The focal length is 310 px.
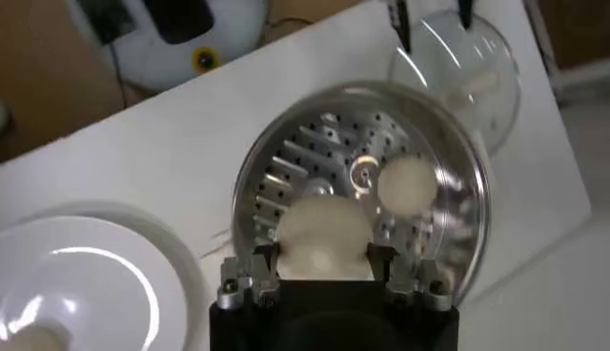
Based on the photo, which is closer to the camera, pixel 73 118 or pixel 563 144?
pixel 563 144

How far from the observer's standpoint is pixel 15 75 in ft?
3.354

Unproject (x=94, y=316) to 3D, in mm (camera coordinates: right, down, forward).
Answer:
(-322, 209, 465)

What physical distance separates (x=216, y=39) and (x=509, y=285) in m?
0.997

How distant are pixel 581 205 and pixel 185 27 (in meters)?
1.097

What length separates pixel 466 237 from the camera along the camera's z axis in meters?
0.375

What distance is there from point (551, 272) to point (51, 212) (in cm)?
88.1

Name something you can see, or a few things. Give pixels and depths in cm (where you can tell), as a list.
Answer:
- perforated tray (291, 172)
- baozi (324, 237): 22.2 cm

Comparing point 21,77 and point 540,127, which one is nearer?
point 540,127

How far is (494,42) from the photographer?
592mm

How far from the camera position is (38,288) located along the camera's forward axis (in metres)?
0.447

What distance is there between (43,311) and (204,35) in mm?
799

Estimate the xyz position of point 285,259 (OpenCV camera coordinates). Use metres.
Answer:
(-0.017, 0.059, 0.223)

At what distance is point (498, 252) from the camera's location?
0.622 m

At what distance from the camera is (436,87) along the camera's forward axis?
570 millimetres

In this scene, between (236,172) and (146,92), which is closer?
(236,172)

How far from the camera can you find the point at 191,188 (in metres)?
0.485

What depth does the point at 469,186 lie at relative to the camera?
0.367m
